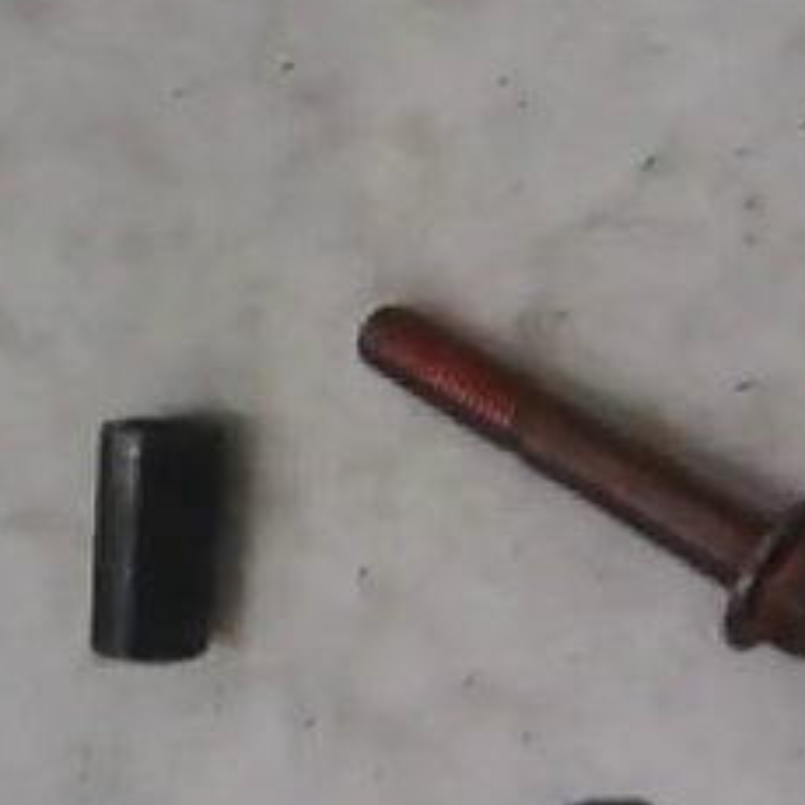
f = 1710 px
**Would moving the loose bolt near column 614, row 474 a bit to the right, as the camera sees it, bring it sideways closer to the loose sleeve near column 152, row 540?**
no

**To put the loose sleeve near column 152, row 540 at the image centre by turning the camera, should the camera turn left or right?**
left

